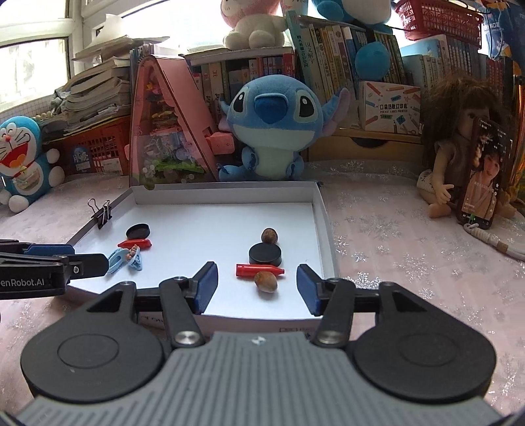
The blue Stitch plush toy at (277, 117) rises 6.6 in from the tabletop.
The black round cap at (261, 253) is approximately 1.3 in in width.
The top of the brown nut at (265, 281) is 0.7 in above the tabletop.
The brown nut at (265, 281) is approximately 0.8 in in width.
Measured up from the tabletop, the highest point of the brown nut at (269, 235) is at 0.7 in.
